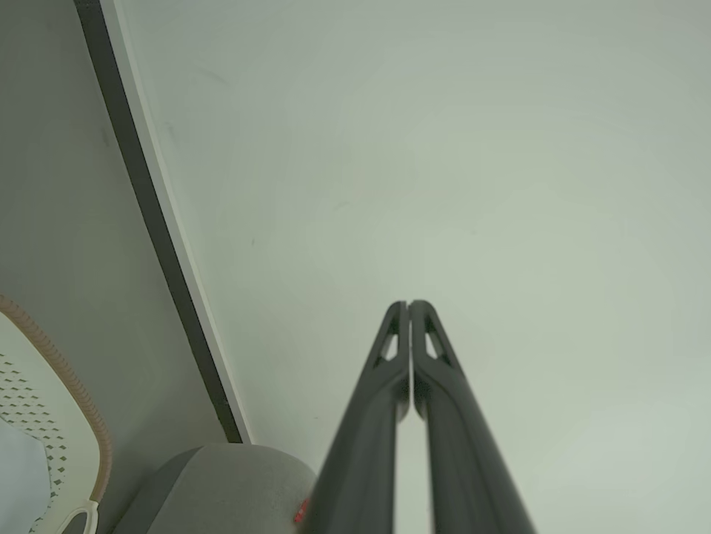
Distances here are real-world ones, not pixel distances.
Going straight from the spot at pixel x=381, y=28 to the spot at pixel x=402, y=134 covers 14.9 cm.
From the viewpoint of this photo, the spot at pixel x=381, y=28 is 53.1 cm away.
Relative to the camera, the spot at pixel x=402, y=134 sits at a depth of 58.8 cm.
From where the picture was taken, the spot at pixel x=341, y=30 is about 54.1 cm away.
